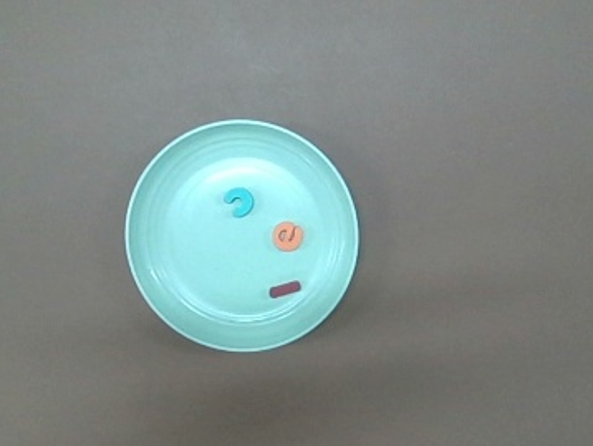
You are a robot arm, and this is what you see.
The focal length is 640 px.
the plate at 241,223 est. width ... 196 mm
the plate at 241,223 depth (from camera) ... 562 mm
